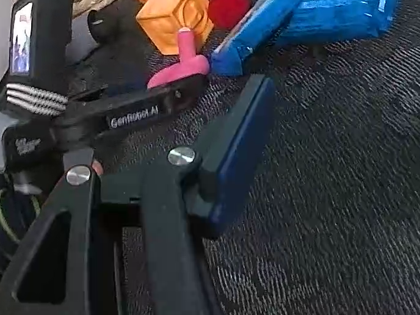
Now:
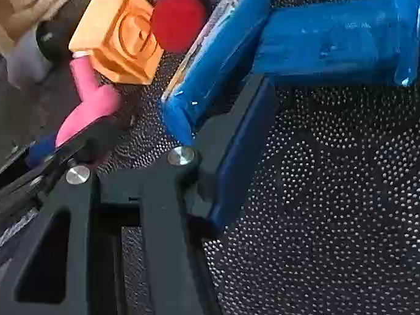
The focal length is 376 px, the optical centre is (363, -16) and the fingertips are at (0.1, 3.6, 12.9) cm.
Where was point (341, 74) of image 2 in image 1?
[348, 28]
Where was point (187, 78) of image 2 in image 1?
[238, 35]
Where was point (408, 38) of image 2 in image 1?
[388, 6]
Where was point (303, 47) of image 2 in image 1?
[325, 13]
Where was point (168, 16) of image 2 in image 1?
[221, 3]
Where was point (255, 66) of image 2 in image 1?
[291, 26]
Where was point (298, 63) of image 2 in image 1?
[321, 22]
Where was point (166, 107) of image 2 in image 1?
[220, 53]
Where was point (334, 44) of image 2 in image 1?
[344, 12]
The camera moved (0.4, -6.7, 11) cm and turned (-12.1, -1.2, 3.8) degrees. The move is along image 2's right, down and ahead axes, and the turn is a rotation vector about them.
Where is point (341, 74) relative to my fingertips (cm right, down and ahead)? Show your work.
Match in image 1: (348, 28)
Lens distortion: small
Without the rotation = (348, 28) rotated by (12.1, 1.2, -3.8) degrees = (356, -51)
Shift in y = -51 − 74 = -125 px
Pixels from centre = -51 − (-16) = -35 px
Depth = (focal length × move down − pixels from centre × move ahead) ÷ shift = (376 × (-6.7) − (-35) × 11) ÷ (-125) = (-2519.2 − (-385)) ÷ (-125) = -2134.2 ÷ (-125) = 17.1 cm
Right of the camera = (x − centre x) × depth ÷ focal length = (341 − 363) × 17.1 ÷ 376 = -1.0 cm
Down from the camera = (y − centre y) × depth ÷ focal length = (74 − (-16)) × 17.1 ÷ 376 = 4.1 cm
Offset = (right, down, depth) − fingertips = (-1.0, 4.1, 17.1) − (0.1, 3.6, 12.9) = (-1.1, 0.5, 4.2) cm
Between the fingers? no
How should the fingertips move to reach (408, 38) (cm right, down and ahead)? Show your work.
Match in image 1: (388, 6)
Lens distortion: small
Without the rotation = (388, 6) rotated by (12.1, 1.2, -3.8) degrees = (395, -76)
Shift in y = -76 − 38 = -114 px
Pixels from centre = -76 − (-16) = -60 px
Depth = (focal length × move down − pixels from centre × move ahead) ÷ shift = (376 × (-6.7) − (-60) × 11) ÷ (-114) = (-2519.2 − (-660)) ÷ (-114) = -1859.2 ÷ (-114) = 16.3 cm
Right of the camera = (x − centre x) × depth ÷ focal length = (408 − 363) × 16.3 ÷ 376 = 2.0 cm
Down from the camera = (y − centre y) × depth ÷ focal length = (38 − (-16)) × 16.3 ÷ 376 = 2.3 cm
Offset = (right, down, depth) − fingertips = (2.0, 2.3, 16.3) − (0.1, 3.6, 12.9) = (1.9, -1.3, 3.4) cm
Between the fingers? no
